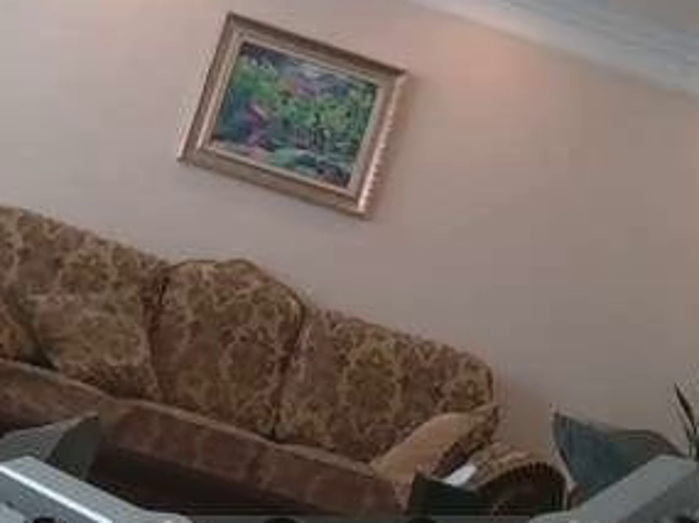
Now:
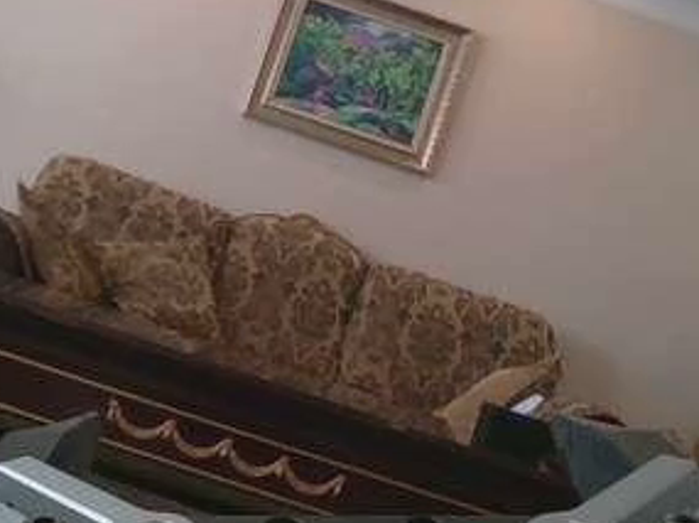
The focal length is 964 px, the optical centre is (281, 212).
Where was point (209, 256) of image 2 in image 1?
[145, 306]
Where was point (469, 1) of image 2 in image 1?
[403, 42]
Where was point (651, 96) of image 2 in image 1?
[583, 135]
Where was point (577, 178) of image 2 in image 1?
[513, 217]
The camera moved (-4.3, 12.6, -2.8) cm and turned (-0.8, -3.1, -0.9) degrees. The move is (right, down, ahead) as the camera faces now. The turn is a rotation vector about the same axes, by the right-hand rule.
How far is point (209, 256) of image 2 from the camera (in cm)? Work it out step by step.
Same point in image 1: (145, 306)
Lens distortion: small
Without the rotation = (145, 306) rotated by (0.8, 3.1, 0.9) degrees = (197, 290)
Parallax in y = 290 - 256 = 34 px
Pixels from centre = 290 - 212 = 78 px
Depth = (focal length * move down - pixels from centre * move ahead) / parallax = (964 * 12.6 - 78 * (-2.8)) / 34 = (12146.4 - (-218.4)) / 34 = 12364.8 / 34 = 363.7 cm
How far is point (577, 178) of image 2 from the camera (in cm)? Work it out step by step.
Same point in image 1: (513, 217)
Lens distortion: small
Without the rotation = (513, 217) rotated by (0.8, 3.1, 0.9) degrees = (569, 208)
Parallax in y = 208 - 178 = 30 px
Pixels from centre = 208 - 212 = -4 px
Depth = (focal length * move down - pixels from centre * move ahead) / parallax = (964 * 12.6 - (-4) * (-2.8)) / 30 = (12146.4 - 11.2) / 30 = 12135.2 / 30 = 404.5 cm
